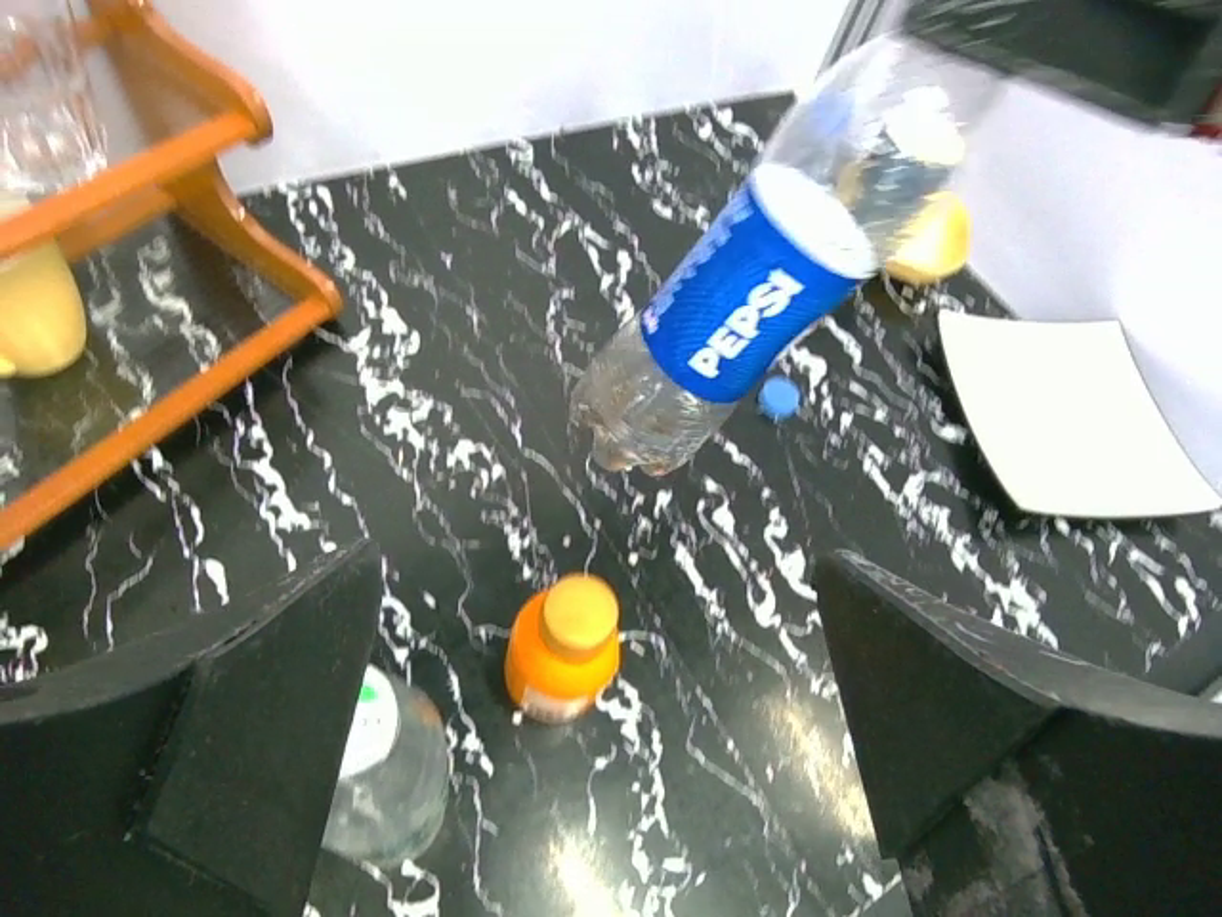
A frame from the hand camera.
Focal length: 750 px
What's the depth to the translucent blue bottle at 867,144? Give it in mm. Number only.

228

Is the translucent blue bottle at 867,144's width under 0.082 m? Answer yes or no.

Yes

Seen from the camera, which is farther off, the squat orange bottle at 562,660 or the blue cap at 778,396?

blue cap

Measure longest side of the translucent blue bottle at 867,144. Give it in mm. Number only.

210

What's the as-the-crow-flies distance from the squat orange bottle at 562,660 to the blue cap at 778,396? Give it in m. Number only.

0.329

